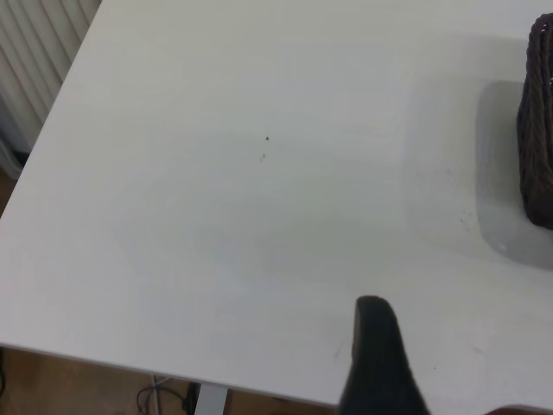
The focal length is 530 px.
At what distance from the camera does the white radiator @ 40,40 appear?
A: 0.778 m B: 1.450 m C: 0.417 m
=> A
